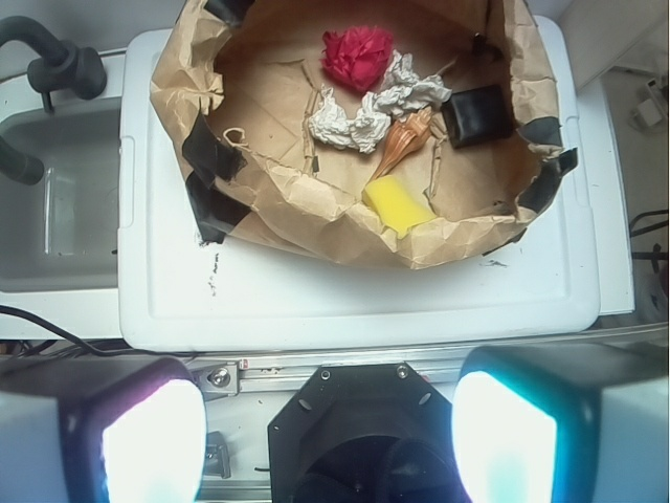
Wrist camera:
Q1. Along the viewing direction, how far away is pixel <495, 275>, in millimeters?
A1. 294 millimeters.

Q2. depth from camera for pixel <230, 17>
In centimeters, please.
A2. 21.1 centimeters.

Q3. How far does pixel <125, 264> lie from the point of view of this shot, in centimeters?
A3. 29.9 centimeters.

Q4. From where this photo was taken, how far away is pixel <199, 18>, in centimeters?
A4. 20.2 centimeters.

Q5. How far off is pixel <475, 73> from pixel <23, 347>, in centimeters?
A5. 48.6 centimeters.

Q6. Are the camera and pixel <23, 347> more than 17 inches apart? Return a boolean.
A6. False

